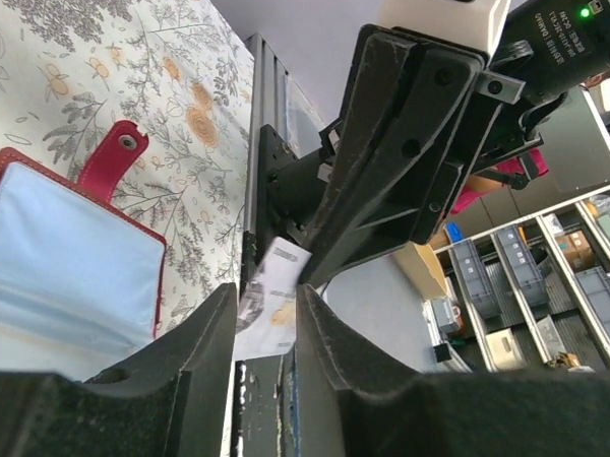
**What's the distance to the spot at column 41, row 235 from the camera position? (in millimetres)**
189

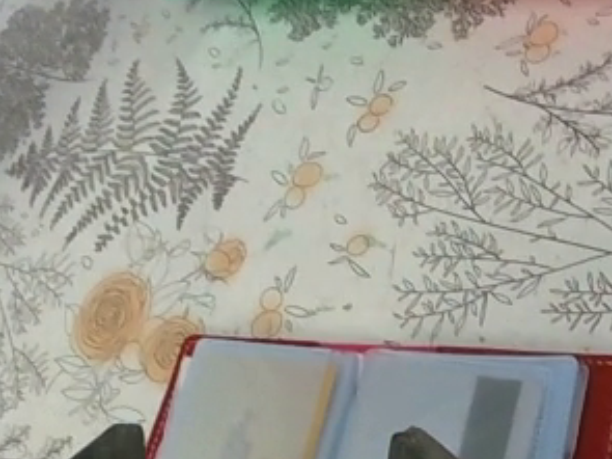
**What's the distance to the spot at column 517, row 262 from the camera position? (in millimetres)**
274

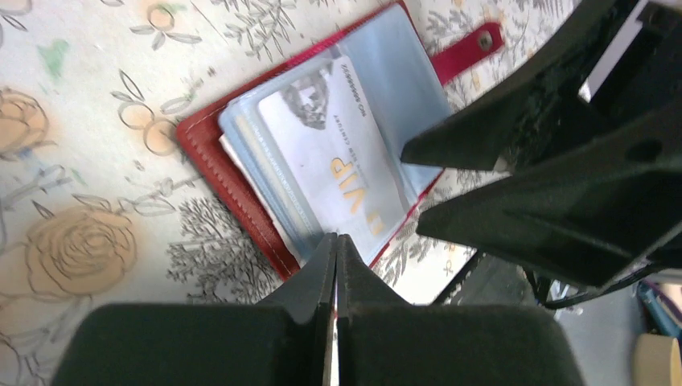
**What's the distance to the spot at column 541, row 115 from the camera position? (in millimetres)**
173

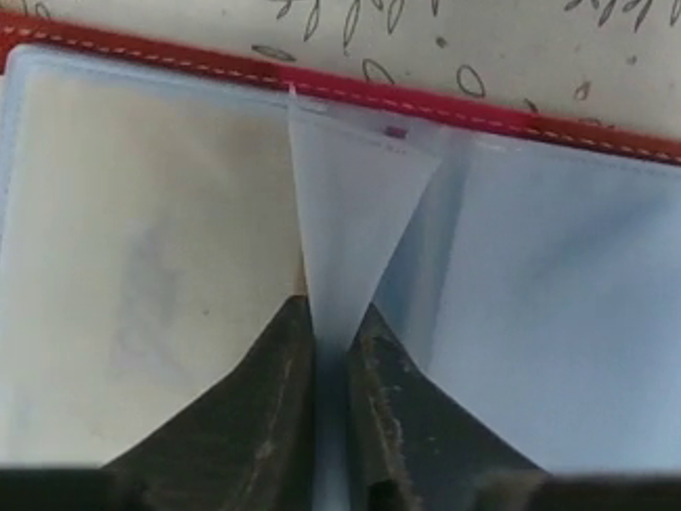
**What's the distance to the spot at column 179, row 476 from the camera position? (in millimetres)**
79

